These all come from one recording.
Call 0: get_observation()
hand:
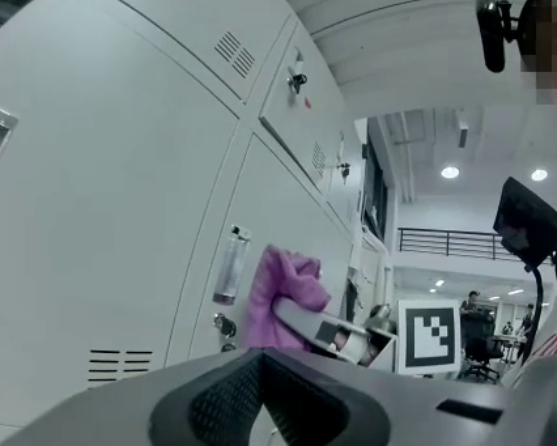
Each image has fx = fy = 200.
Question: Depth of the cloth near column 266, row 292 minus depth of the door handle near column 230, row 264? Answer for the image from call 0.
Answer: -57 mm

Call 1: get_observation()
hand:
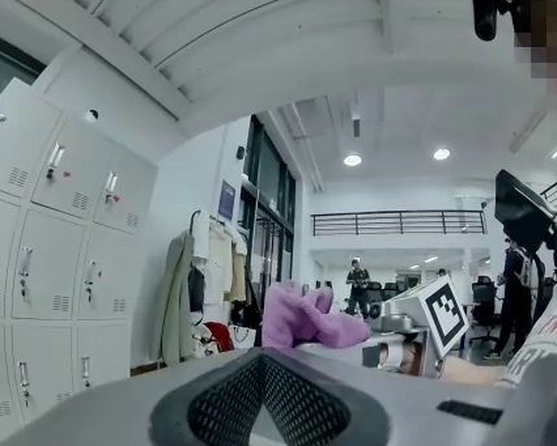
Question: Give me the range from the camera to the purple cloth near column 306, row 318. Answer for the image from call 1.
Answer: 144 mm

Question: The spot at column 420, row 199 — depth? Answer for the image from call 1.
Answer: 5927 mm

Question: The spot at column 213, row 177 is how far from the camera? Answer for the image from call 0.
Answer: 239 mm

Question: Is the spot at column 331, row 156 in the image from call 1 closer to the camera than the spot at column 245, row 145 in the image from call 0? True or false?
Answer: False

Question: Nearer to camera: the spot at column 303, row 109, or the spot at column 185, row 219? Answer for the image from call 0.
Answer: The spot at column 185, row 219

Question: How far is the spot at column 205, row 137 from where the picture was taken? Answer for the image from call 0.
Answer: 228 mm

